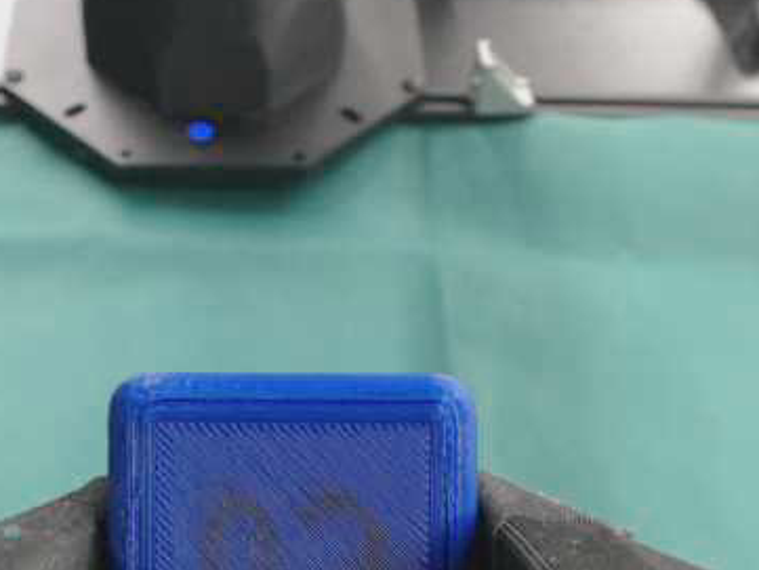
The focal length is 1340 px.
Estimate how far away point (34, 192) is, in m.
0.59
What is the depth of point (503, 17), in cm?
69.3
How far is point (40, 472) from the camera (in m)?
0.50
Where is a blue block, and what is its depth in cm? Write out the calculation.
Location: (293, 514)
Opposite edges: (111, 549), (470, 552)
Span in the image = sqrt((470 - 111)^2 + (552 - 549)^2) = 359 px
Real span: about 4.0 cm
Distance from the camera = focal length * real span / span in the image = 1340 * 4.0 / 359 = 14.9 cm
